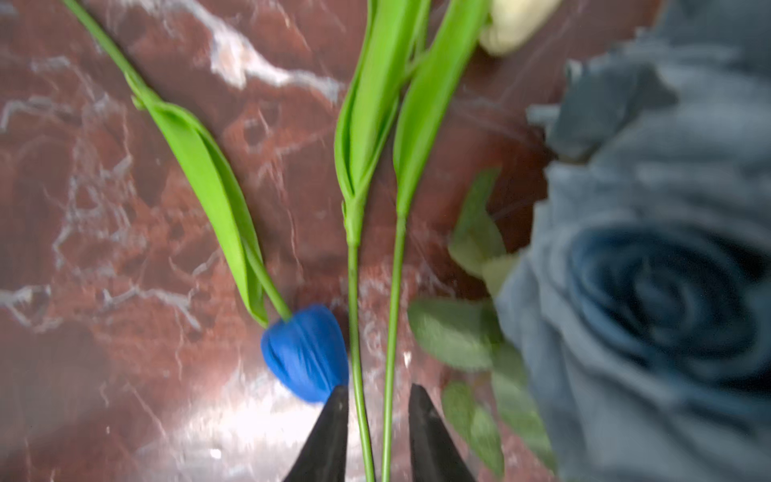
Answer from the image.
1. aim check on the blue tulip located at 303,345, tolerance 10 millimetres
No
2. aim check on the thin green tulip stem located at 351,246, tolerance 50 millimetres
Yes
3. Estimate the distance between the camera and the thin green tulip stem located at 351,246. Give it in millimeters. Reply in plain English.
Roughly 136 millimetres from the viewpoint.
